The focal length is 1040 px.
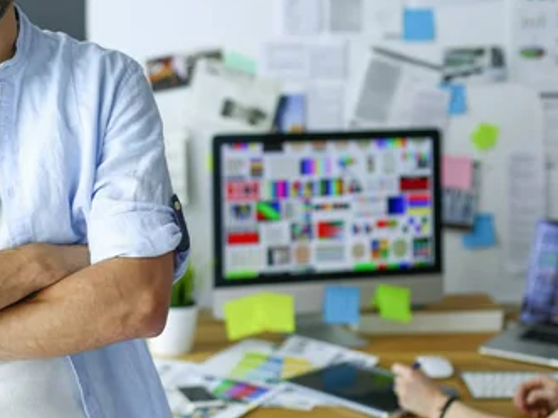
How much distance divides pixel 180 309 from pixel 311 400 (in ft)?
1.33

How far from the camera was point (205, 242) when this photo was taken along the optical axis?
278 cm

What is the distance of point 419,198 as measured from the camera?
8.45ft

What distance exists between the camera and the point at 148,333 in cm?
136

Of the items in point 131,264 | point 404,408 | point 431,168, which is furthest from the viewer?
point 431,168

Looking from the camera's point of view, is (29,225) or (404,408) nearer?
(29,225)

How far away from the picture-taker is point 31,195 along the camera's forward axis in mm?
1356

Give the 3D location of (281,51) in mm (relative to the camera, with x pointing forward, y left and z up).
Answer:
(2735, -6, 414)

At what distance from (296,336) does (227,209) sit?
37 cm

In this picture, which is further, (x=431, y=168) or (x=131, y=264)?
(x=431, y=168)

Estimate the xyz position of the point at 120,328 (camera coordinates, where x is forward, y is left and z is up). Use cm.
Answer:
(134, 21, -16)

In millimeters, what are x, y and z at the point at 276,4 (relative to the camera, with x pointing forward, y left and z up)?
(2721, 7, 535)

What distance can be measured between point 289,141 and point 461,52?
0.64 meters

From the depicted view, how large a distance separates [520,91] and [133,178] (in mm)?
1739

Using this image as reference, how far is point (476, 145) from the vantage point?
2841 millimetres

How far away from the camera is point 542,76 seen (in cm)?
285

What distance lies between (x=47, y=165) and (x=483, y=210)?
1736mm

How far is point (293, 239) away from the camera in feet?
8.13

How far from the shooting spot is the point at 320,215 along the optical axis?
2.50 meters

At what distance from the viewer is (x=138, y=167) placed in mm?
1365

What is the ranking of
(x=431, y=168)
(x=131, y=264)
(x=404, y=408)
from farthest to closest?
(x=431, y=168) → (x=404, y=408) → (x=131, y=264)

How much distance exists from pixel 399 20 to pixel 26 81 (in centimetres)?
157

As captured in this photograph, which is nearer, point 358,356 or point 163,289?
point 163,289
